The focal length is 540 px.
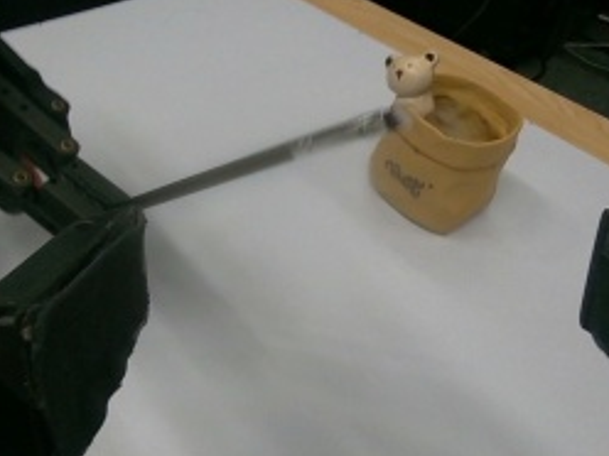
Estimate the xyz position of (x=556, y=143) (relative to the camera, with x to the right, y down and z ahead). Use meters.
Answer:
(0.204, -0.069, 0.426)

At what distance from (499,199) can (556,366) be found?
5.12 inches

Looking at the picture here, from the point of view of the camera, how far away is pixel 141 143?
0.398m

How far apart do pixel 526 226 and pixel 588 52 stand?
1763 millimetres

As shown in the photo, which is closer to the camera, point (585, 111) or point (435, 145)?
point (435, 145)

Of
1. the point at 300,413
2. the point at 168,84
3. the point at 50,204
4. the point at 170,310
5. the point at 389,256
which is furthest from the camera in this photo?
the point at 168,84

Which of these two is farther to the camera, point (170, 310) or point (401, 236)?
point (401, 236)

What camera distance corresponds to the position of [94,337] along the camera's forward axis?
74 millimetres

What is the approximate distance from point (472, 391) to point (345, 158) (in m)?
0.192

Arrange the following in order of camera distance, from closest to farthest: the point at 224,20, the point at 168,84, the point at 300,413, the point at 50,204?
1. the point at 50,204
2. the point at 300,413
3. the point at 168,84
4. the point at 224,20

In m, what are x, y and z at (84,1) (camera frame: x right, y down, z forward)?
(-0.462, -0.479, 1.109)

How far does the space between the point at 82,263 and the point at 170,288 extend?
9.61 inches

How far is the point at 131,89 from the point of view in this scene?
1.461 ft

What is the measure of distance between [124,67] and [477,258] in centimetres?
34.0

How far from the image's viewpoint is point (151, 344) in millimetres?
286

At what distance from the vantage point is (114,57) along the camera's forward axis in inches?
18.91

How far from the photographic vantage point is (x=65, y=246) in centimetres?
7.7

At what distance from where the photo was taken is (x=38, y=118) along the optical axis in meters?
0.222

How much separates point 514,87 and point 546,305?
0.283 meters

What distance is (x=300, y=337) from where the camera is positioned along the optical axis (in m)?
0.293

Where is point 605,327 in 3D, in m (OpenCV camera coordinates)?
(0.048, 0.016, 0.085)

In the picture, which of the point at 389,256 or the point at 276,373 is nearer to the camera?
the point at 276,373

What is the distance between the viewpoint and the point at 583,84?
1662mm
